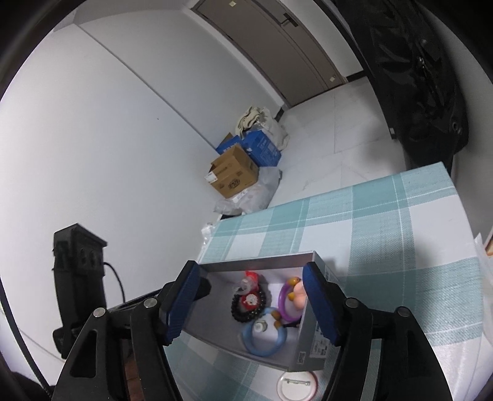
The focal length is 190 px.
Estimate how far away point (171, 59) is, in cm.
109.6
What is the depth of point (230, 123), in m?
1.48
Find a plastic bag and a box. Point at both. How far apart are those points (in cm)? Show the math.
Plastic bag: pixel (254, 198), depth ≈ 106.0 cm
Box: pixel (233, 171), depth ≈ 108.4 cm
Gap across the image ≈ 19.7 cm
Depth gap = 108.4 - 106.0 = 2.4 cm
Total distance = √(gap across the image² + depth gap²) = √(19.7² + 2.4²) = 19.8 cm
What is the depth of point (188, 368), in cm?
20.2
